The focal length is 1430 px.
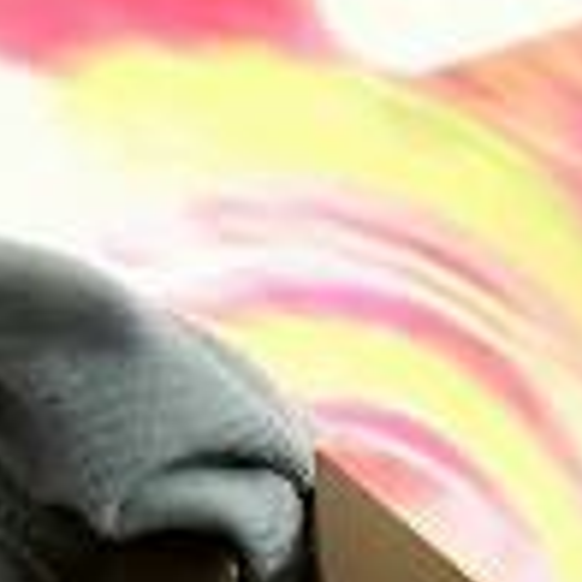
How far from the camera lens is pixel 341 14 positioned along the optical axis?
64.7 centimetres

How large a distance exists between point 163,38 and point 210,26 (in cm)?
2.6

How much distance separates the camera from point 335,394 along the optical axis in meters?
0.609

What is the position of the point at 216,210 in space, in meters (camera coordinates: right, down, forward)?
(-0.030, -0.033, 0.585)

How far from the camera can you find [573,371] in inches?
27.82

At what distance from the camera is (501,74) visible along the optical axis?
70.7 centimetres

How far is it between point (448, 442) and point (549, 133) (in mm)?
176

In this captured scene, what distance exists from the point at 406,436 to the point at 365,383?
1.29 inches

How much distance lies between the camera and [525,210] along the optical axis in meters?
0.704

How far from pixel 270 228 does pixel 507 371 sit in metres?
0.149

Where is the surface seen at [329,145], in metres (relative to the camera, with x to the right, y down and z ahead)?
(0.017, -0.064, 0.629)

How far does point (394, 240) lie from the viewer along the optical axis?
2.117 ft

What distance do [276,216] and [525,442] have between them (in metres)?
0.173

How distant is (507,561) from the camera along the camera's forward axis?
0.659 m

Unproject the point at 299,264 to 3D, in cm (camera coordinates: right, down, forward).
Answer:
(0.4, -1.1, 60.9)

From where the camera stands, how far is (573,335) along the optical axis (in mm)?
711

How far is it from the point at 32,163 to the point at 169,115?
68 millimetres

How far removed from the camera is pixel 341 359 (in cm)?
61.6
